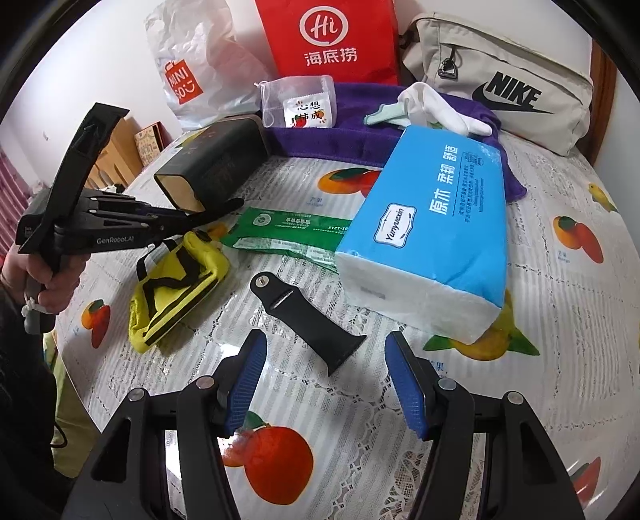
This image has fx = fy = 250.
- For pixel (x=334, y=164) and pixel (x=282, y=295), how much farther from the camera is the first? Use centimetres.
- 8.1cm.
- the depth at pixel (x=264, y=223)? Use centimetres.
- 21.0cm.
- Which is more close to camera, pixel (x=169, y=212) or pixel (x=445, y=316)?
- Pixel (x=445, y=316).
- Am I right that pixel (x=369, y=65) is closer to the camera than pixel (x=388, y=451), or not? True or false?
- False.
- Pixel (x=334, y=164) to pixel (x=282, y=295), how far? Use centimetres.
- 16.1cm.
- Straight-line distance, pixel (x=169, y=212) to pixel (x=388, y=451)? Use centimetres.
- 27.2cm.
